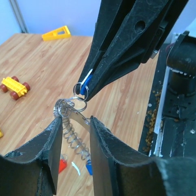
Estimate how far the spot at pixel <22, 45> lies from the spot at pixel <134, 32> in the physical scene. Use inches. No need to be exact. 29 inches.
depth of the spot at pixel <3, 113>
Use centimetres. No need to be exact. 48 centimetres.
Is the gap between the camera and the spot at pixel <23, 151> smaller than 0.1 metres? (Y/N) Y.
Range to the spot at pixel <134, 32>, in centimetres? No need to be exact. 15 centimetres.
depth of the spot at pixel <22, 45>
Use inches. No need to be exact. 30 inches.
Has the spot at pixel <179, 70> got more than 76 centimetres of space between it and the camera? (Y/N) N.
